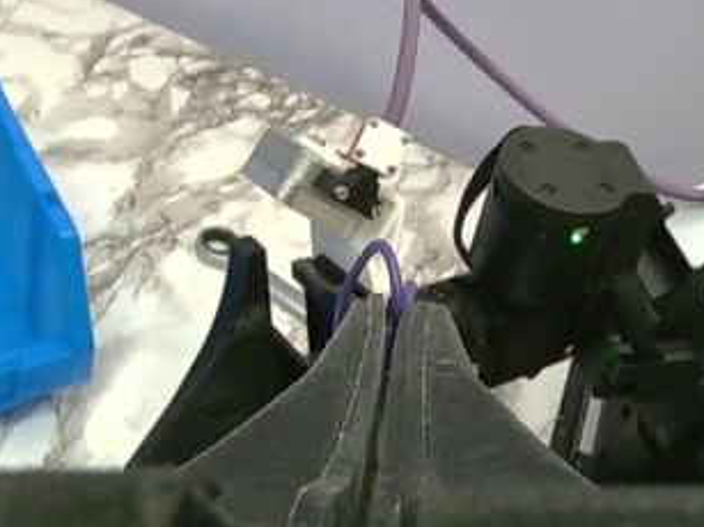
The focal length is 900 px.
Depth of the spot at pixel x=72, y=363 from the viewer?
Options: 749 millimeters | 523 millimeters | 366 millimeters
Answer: 523 millimeters
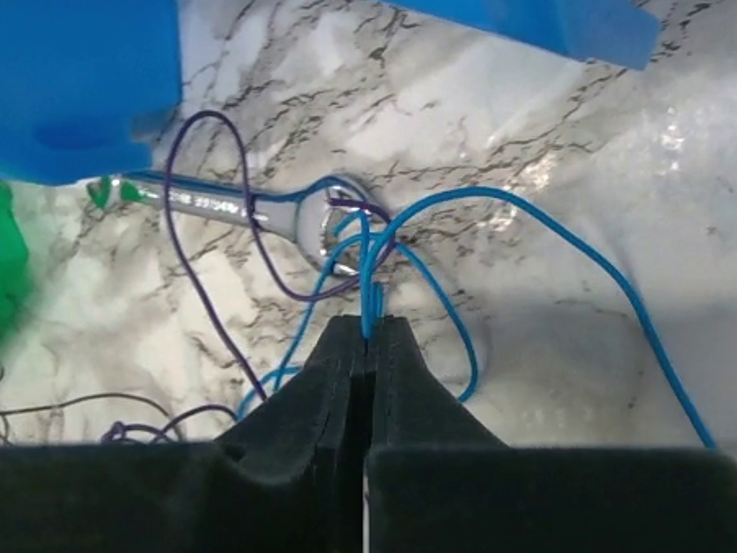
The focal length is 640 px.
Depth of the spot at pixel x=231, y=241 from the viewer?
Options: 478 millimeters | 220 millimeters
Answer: 220 millimeters
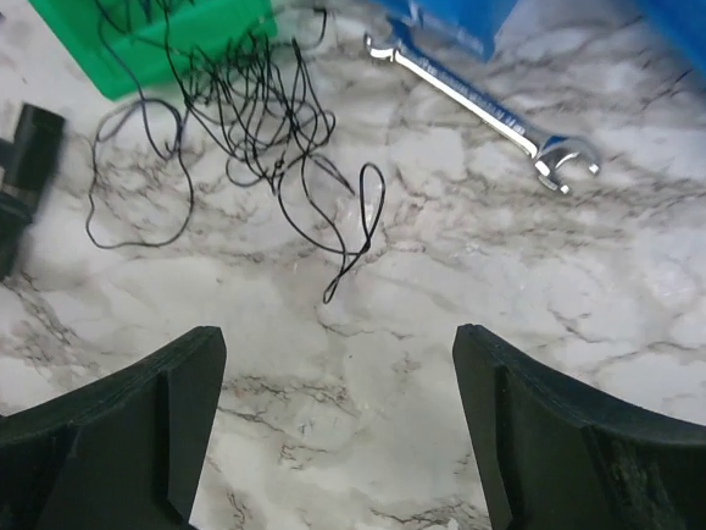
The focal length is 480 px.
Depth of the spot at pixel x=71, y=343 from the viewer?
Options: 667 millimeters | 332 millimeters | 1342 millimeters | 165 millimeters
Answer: 332 millimeters
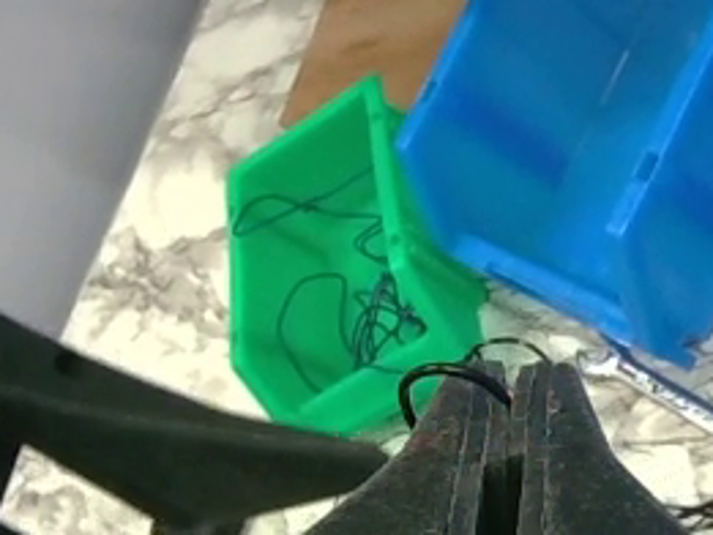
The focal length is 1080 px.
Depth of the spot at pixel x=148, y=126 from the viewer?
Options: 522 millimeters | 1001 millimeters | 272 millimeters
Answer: 1001 millimeters
